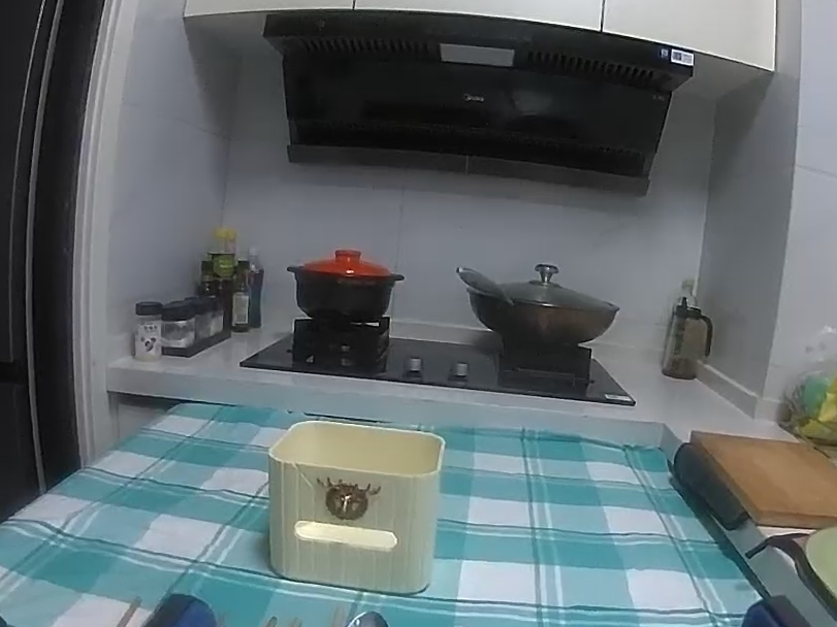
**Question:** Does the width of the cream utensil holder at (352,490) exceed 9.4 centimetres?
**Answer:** Yes

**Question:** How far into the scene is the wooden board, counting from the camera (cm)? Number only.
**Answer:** 74.2

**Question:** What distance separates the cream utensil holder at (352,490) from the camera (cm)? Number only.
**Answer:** 55.4

